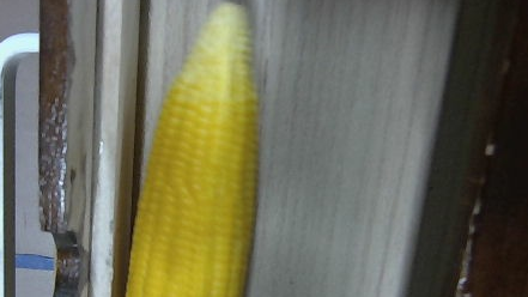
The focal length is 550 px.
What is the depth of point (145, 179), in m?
0.185
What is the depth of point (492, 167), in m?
0.157
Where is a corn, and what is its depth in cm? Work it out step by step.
Position in the image: (192, 238)
Endpoints: (135, 220), (251, 236)
Span in pixels = √((251 − 135)² + (236 − 220)²) = 117 px
Actual span ≈ 4.1 cm
Distance = focal length × actual span / span in pixels = 550 × 4.1 / 117 = 19.3 cm
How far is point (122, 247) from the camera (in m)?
0.185
